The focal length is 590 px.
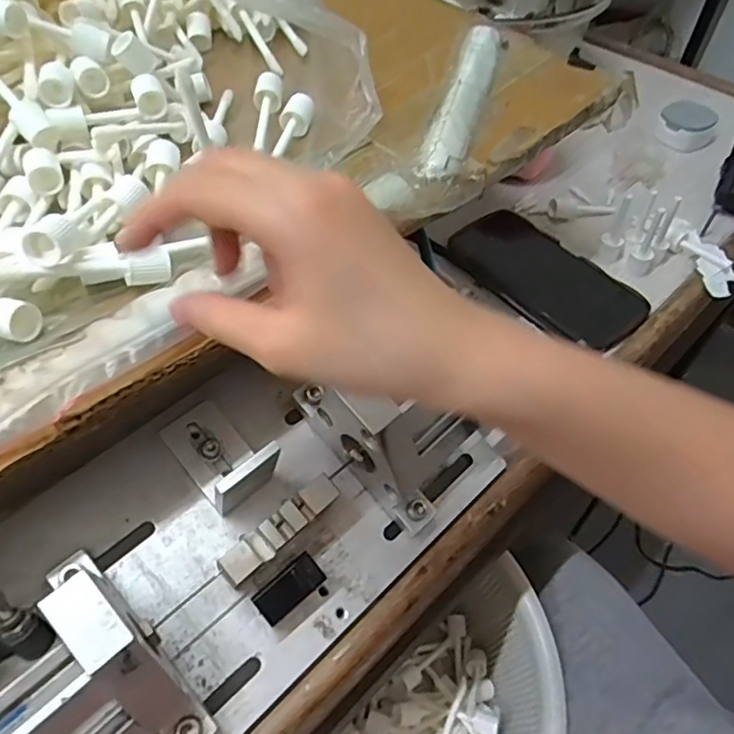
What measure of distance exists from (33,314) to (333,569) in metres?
0.201

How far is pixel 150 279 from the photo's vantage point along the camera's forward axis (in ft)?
0.958

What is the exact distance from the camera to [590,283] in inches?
20.14

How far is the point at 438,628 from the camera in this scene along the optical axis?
59.4cm

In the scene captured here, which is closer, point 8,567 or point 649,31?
point 8,567

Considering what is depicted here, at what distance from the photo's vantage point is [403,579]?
342mm

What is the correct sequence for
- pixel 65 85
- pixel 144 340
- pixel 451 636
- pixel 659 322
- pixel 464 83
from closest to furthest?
1. pixel 144 340
2. pixel 65 85
3. pixel 464 83
4. pixel 659 322
5. pixel 451 636

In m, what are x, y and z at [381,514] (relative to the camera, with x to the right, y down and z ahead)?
(0.008, 0.088, 0.348)

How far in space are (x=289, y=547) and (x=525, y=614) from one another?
0.288 metres

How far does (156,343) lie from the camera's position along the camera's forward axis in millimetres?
260

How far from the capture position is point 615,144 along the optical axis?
2.063 ft

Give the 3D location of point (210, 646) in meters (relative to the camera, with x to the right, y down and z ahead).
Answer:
(-0.080, 0.143, 0.301)

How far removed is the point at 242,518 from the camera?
12.97 inches

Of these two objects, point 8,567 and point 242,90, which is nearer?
point 8,567

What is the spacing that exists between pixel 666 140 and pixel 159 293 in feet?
1.994

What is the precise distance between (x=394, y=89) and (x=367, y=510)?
0.293m

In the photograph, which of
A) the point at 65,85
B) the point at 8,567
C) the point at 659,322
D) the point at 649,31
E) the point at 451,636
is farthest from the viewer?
the point at 649,31

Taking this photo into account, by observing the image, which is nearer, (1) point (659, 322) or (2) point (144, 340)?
(2) point (144, 340)

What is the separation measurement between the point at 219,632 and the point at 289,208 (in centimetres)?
22.9

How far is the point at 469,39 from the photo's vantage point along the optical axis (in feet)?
1.387

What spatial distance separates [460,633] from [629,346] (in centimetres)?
33.7

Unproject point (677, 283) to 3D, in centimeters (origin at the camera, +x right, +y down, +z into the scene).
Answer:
(27.0, -7.2, 51.0)

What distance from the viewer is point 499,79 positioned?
1.343 ft
